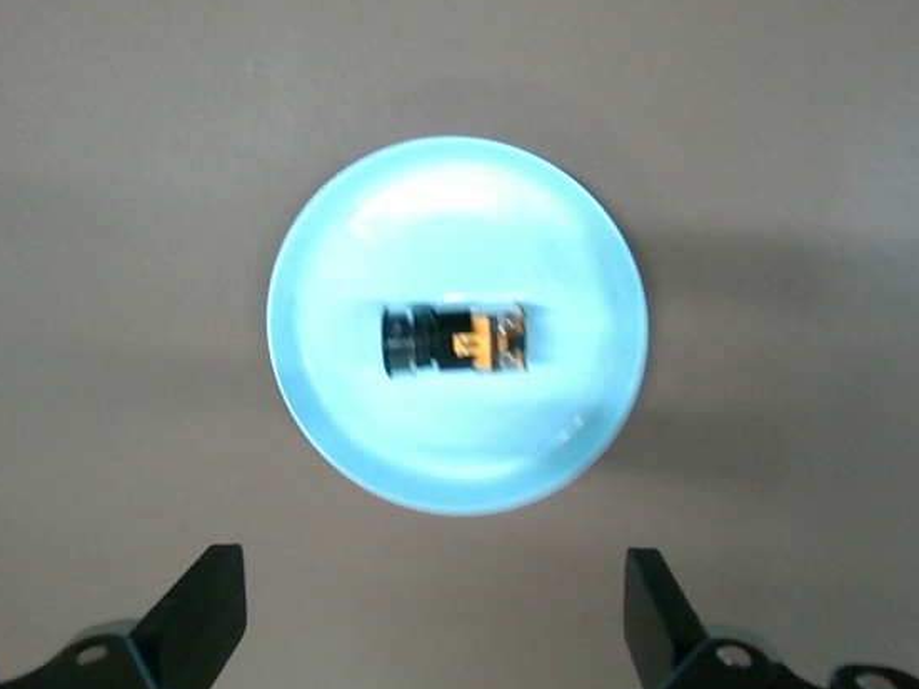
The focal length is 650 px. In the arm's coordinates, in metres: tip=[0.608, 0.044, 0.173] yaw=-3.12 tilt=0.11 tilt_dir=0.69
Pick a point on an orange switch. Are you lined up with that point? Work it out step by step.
Orange switch: pixel (456, 341)
Where the gripper would land: (485, 406)
Error right in the picture ≈ -0.011 m
Error up in the picture ≈ 0.040 m
Picture right, in the arm's axes = (cos(yaw), sin(yaw)) = (cos(-3.12), sin(-3.12)) = (-1.000, -0.022)
Picture up, in the arm's axes = (-sin(yaw), cos(yaw)) = (0.022, -1.000)
Move = error right × picture right + error up × picture up = -0.011 × (-1.000, -0.022) + 0.040 × (0.022, -1.000) = (0.012, -0.040) m
Target = tip + move = (0.608, 0.044) + (0.012, -0.040) = (0.620, 0.004) m
Distance to move = √(0.012² + (-0.040)²) = 0.042 m
Lined up (within 0.02 m)? 0.042 ≥ 0.02, so no
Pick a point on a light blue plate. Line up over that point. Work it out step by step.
Light blue plate: pixel (356, 232)
Where the gripper would land: (485, 406)
Error right in the picture ≈ -0.062 m
Error up in the picture ≈ 0.090 m
Picture right, in the arm's axes = (cos(yaw), sin(yaw)) = (cos(-3.12), sin(-3.12)) = (-1.000, -0.022)
Picture up, in the arm's axes = (-sin(yaw), cos(yaw)) = (0.022, -1.000)
Move = error right × picture right + error up × picture up = -0.062 × (-1.000, -0.022) + 0.090 × (0.022, -1.000) = (0.064, -0.089) m
Target = tip + move = (0.608, 0.044) + (0.064, -0.089) = (0.672, -0.045) m
Distance to move = √(0.064² + (-0.089)²) = 0.110 m
Already lined up (within 0.02 m)? 0.110 ≥ 0.02, so no
